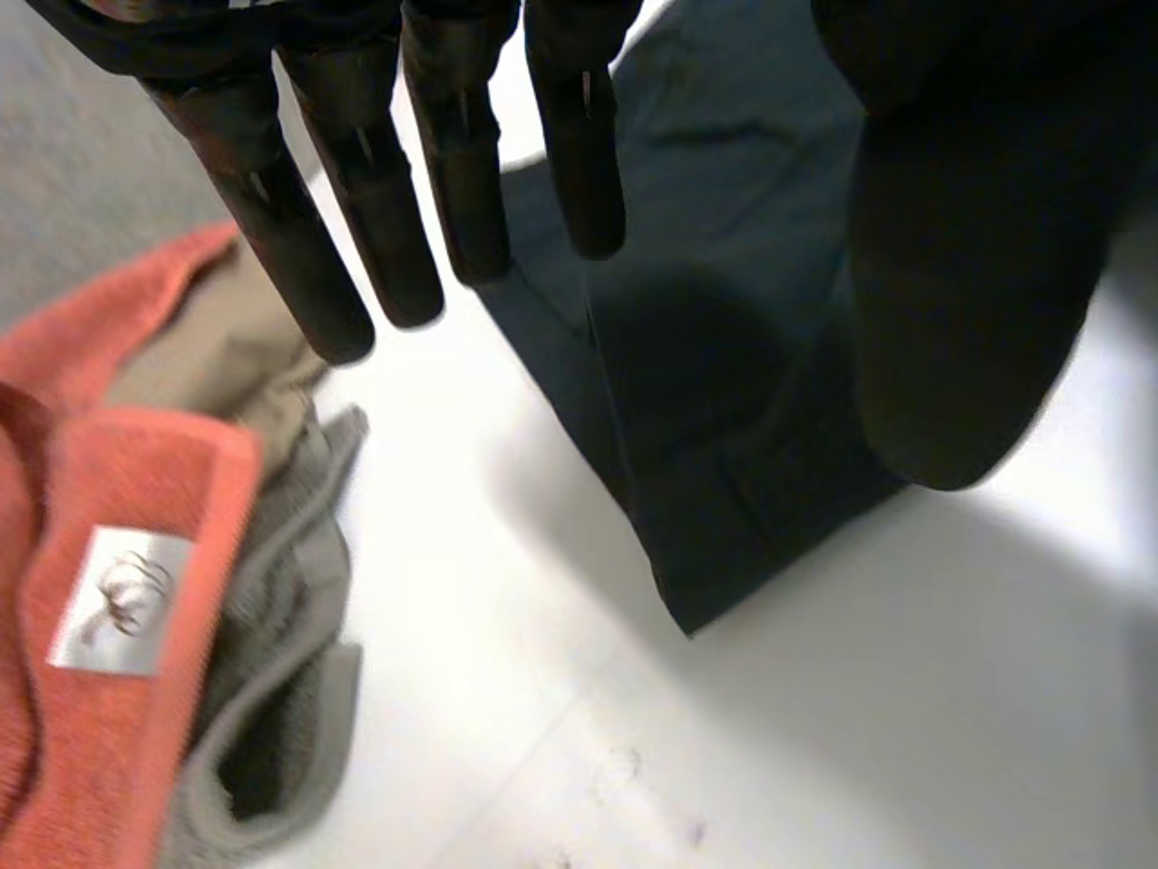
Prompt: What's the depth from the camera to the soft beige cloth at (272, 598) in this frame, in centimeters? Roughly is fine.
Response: 29

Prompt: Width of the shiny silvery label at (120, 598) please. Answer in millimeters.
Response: 33

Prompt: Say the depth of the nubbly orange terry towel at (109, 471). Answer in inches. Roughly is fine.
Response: 11

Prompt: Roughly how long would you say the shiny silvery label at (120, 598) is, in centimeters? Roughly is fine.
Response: 5

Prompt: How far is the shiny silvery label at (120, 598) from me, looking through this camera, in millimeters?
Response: 256

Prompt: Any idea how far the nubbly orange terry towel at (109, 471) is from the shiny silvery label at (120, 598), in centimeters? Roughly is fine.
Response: 6

